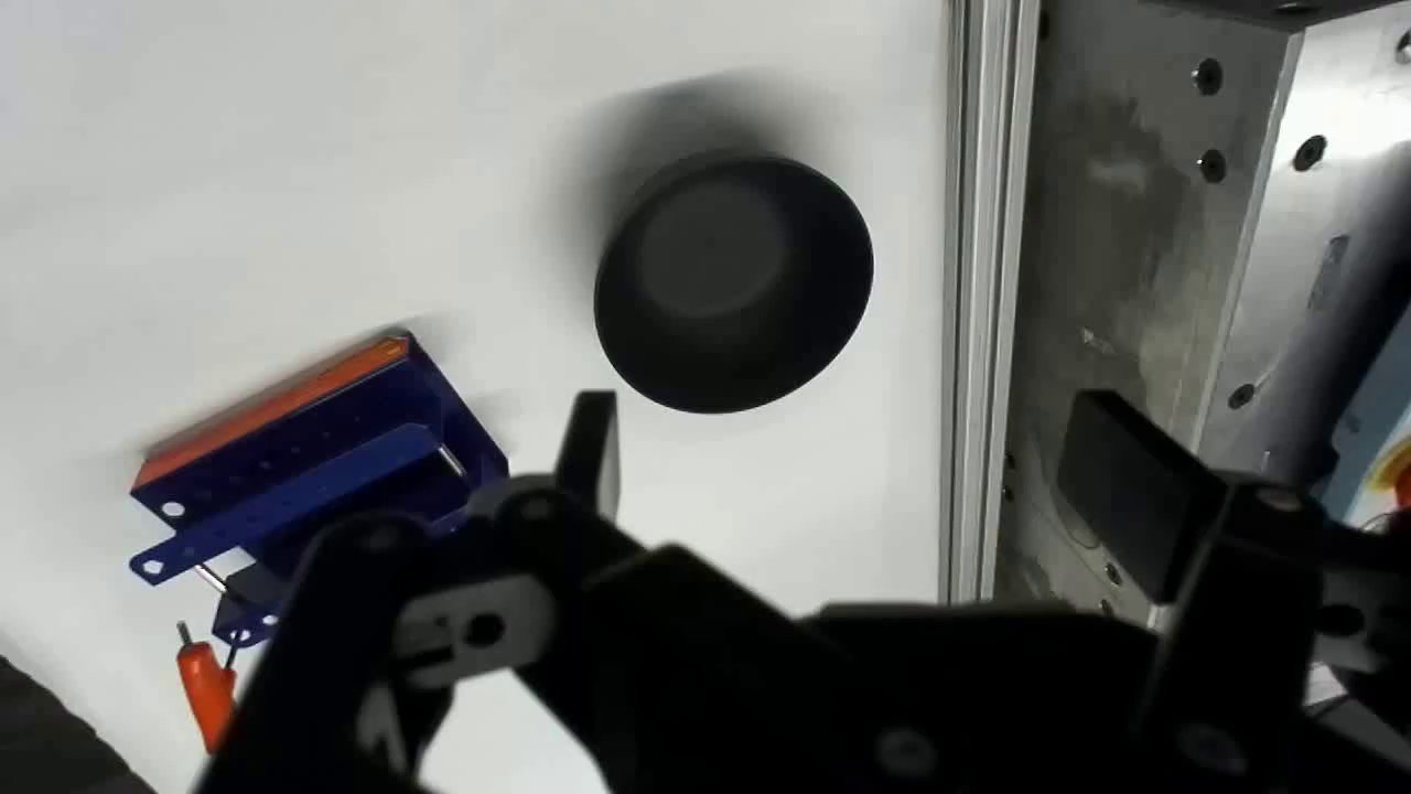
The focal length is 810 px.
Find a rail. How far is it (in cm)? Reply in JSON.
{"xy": [983, 330], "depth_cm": 54.5}
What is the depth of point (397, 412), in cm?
47.1
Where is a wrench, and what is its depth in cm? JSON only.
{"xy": [206, 695], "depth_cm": 43.2}
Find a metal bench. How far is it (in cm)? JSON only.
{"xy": [1126, 220], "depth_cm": 43.5}
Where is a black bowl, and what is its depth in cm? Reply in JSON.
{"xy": [733, 285], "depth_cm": 51.0}
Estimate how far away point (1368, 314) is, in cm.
42.0
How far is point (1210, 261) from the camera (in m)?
0.388
